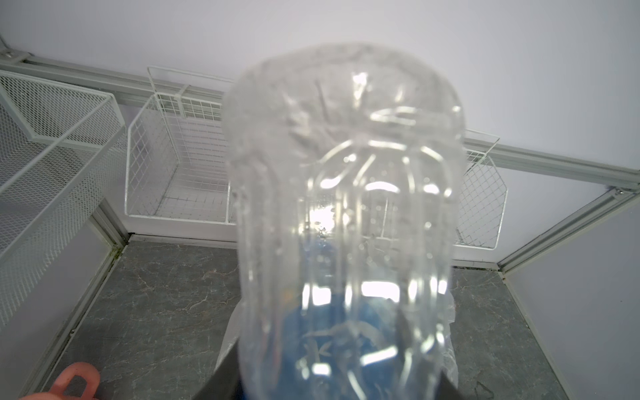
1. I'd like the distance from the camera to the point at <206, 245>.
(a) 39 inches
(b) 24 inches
b
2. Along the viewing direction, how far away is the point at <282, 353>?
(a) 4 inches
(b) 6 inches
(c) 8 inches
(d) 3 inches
d
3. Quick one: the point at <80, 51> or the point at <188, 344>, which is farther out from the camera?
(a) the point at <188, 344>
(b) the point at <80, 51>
a
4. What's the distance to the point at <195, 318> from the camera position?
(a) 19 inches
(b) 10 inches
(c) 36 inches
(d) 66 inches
a
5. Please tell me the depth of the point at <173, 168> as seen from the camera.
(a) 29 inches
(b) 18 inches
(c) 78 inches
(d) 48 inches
b
